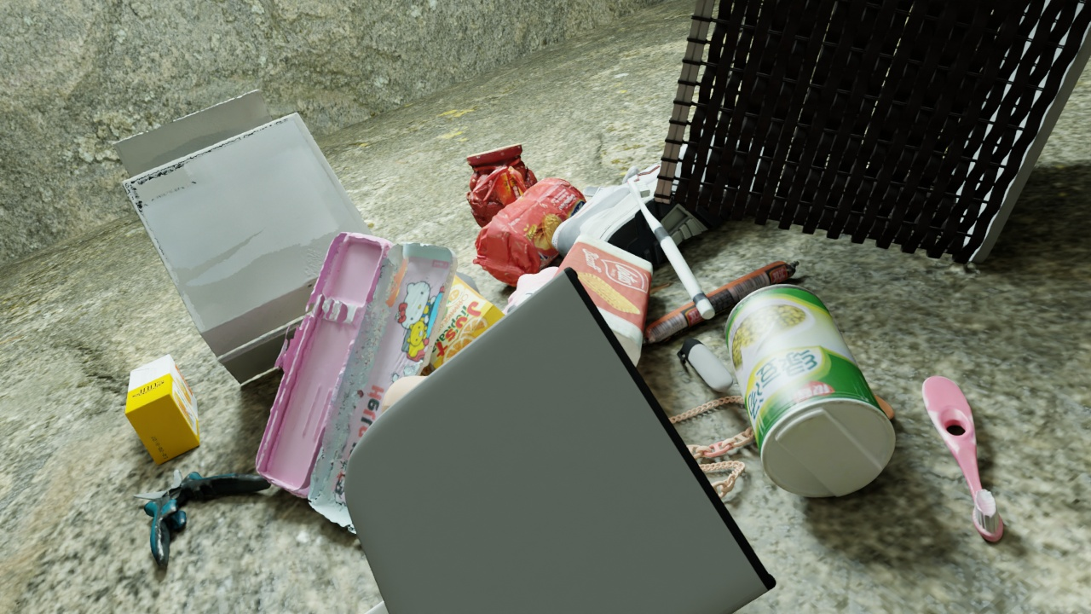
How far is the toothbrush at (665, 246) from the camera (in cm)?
67.1
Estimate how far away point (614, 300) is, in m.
0.583
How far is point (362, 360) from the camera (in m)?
0.551
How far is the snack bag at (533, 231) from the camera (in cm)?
85.8
